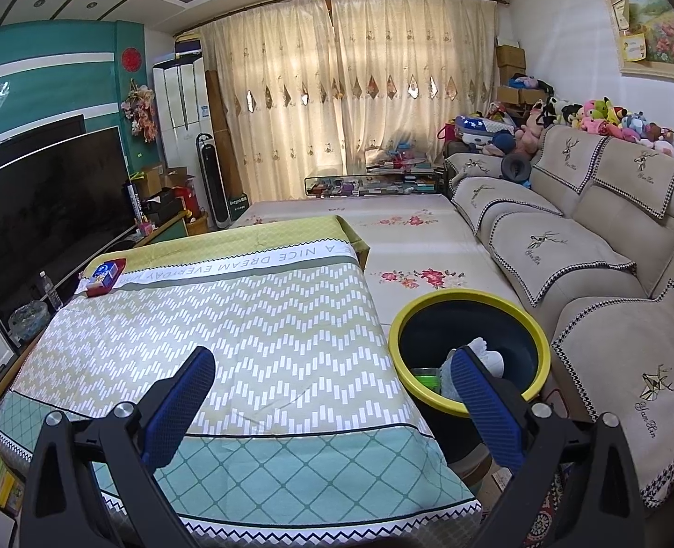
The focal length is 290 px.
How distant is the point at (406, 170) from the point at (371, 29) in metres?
1.50
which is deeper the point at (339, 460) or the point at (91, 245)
point at (91, 245)
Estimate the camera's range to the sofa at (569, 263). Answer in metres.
0.78
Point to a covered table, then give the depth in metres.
(223, 338), 0.33 metres
